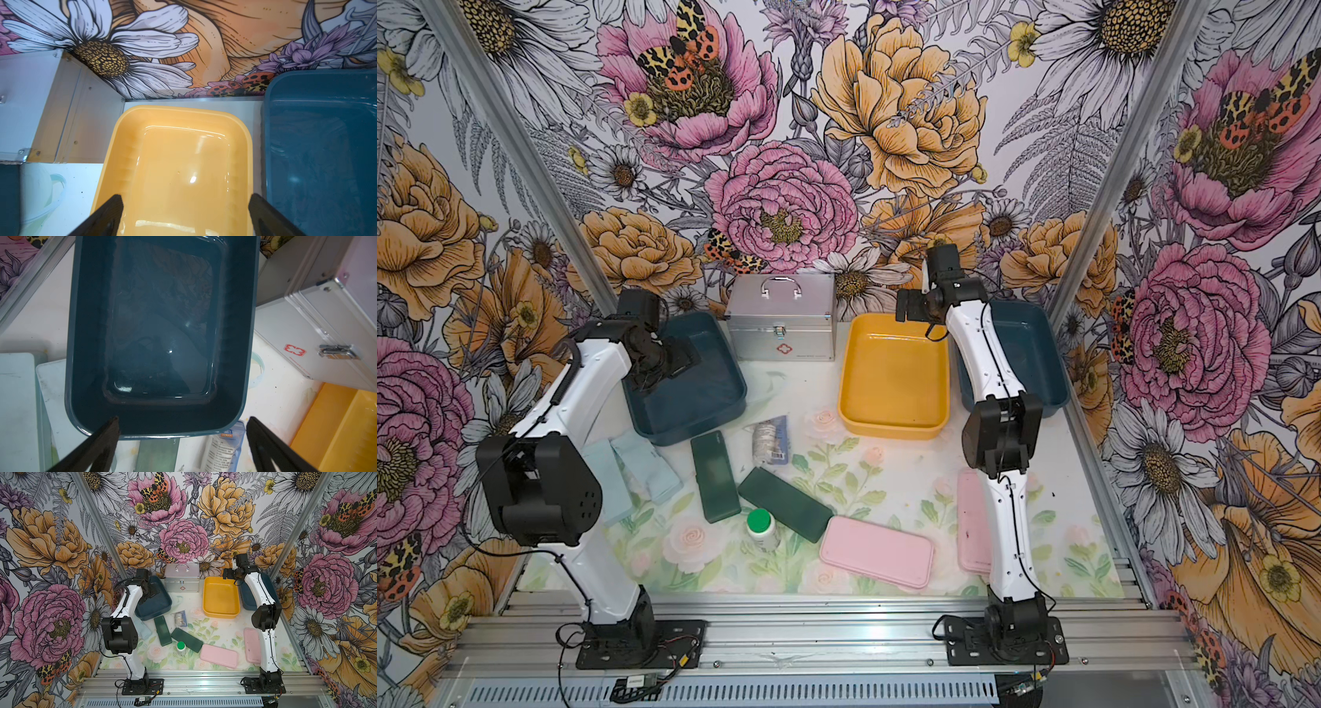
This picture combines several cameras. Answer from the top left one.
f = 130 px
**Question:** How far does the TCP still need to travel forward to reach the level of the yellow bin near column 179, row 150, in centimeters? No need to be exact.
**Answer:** ~17 cm

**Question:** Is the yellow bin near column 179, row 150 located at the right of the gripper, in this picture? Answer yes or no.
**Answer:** No

